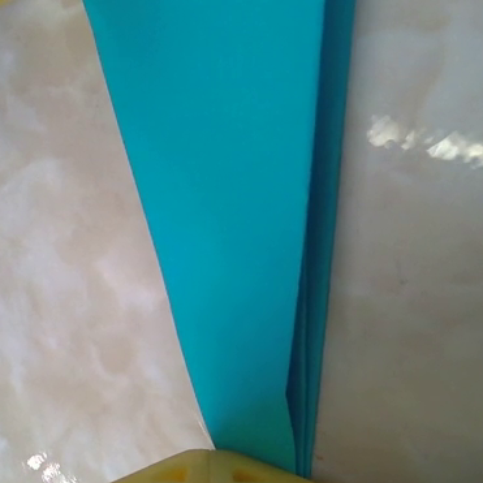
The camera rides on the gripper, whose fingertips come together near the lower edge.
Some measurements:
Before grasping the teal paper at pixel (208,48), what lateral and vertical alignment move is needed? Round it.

Left: 0 centimetres, up: 7 centimetres

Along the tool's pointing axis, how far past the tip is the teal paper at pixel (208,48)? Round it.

Approximately 1 centimetre

